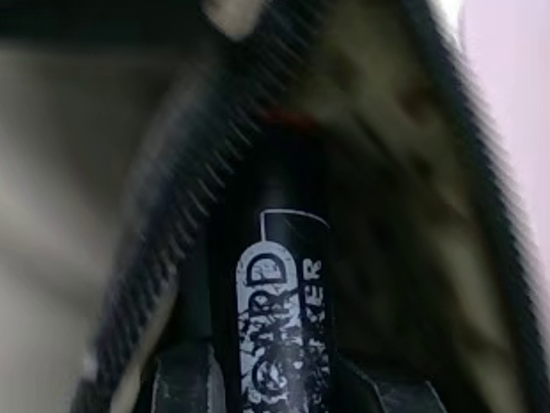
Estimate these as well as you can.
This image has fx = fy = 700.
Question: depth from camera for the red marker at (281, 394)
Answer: 7.8 cm

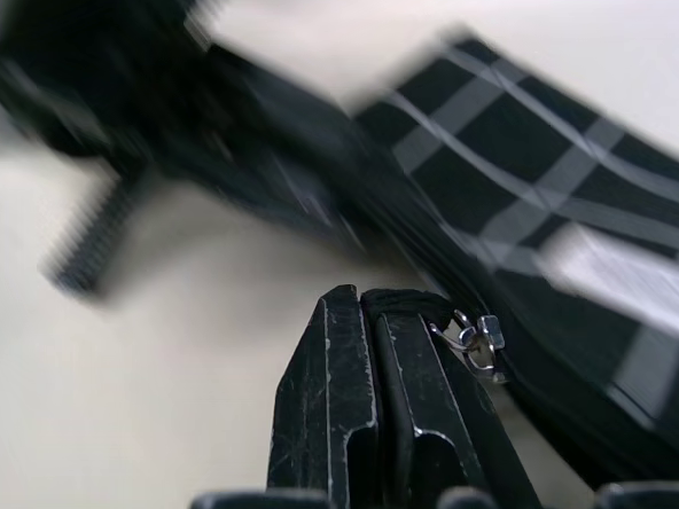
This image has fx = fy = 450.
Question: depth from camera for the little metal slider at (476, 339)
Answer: 9.3 cm

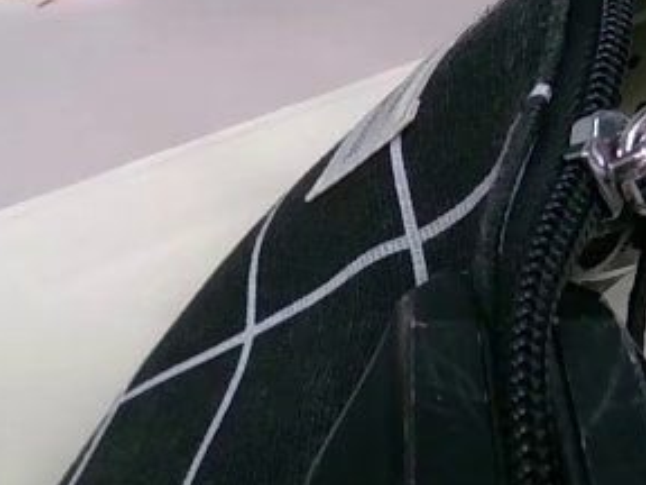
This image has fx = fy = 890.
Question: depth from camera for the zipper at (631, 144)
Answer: 8.8 cm

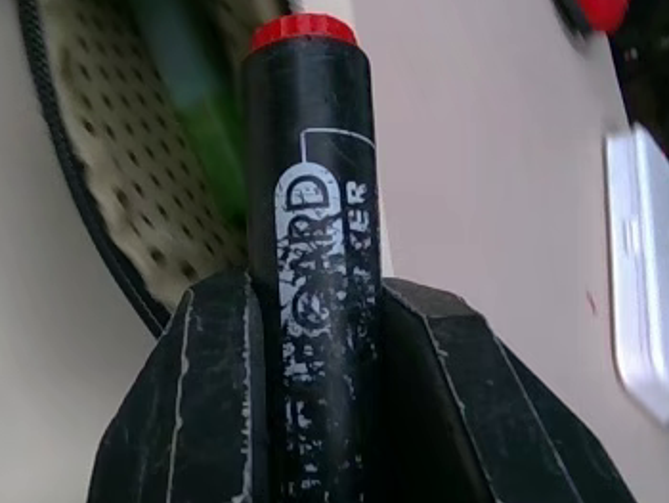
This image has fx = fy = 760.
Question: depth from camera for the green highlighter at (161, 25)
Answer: 16.7 cm

